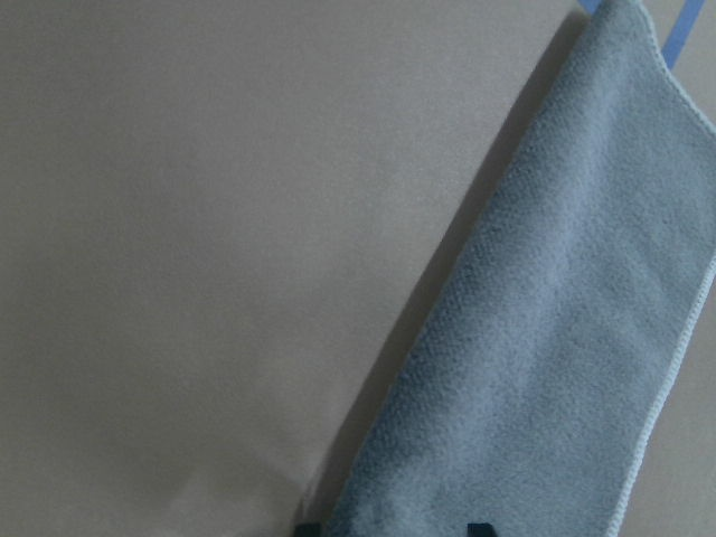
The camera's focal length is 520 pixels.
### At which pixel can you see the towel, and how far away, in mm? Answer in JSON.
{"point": [559, 337], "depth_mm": 202}

